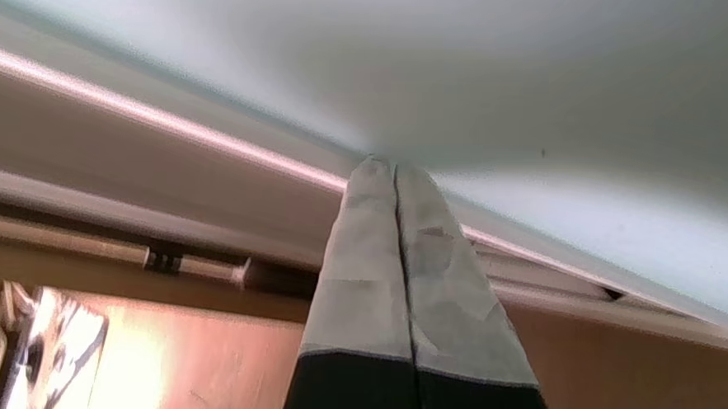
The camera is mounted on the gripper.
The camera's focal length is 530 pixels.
Of pixel (129, 153) and pixel (219, 247), the more distant from the viewpoint is pixel (219, 247).
Relative to the camera, pixel (101, 338) sits at a depth of 2.77 m.
Out of pixel (113, 326) and pixel (105, 193), the one further from the camera is pixel (113, 326).
Looking through the camera, pixel (172, 219) is about 0.71 m away.
